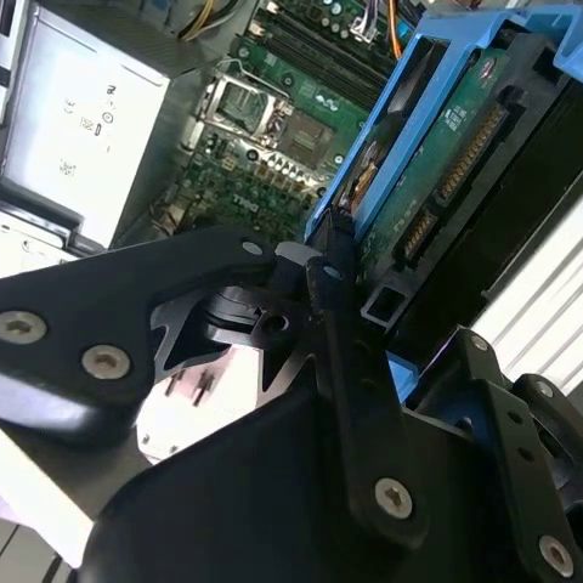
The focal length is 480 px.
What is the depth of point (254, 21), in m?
0.383
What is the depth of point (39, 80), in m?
0.285
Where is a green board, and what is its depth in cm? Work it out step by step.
Pixel: (437, 152)
Endpoints: (360, 276), (501, 50)
Size in pixels = √((501 - 360)² + (276 - 50)²) = 266 px
Actual size ≈ 6.7 cm
Depth = focal length · actual size / size in pixels = 480 · 6.7 / 266 = 12.1 cm
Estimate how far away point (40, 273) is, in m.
0.076
